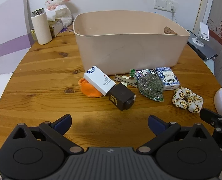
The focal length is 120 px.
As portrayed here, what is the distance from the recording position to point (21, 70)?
0.310 metres

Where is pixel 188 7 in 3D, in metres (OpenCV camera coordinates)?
(0.554, -0.582, 0.534)

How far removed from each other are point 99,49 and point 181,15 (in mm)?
794

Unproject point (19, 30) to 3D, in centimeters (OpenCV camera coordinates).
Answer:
(-55.6, -36.0, 47.4)

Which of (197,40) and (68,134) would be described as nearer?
(68,134)

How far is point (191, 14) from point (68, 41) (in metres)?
0.862

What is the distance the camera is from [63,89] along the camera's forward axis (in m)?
0.261

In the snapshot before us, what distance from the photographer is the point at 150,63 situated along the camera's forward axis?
0.267 m

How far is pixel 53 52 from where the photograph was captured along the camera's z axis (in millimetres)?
362

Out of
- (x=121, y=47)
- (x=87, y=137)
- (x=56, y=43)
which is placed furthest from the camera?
(x=56, y=43)

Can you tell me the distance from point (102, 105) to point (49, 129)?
0.159m

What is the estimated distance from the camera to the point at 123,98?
0.210 meters

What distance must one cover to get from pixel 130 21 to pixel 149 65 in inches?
7.79

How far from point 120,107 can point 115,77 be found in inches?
3.57

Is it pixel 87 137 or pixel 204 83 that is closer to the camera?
pixel 87 137

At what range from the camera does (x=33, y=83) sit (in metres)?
0.272

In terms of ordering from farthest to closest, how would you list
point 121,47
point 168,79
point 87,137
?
point 168,79
point 121,47
point 87,137

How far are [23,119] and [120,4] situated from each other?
71.4cm

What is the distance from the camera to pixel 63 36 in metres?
0.446

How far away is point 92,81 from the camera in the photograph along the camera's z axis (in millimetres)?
223

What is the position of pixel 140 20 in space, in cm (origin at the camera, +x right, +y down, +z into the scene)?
(10.5, -24.8, 35.6)

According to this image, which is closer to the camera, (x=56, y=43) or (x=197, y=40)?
(x=56, y=43)

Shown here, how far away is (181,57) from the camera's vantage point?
36.0cm
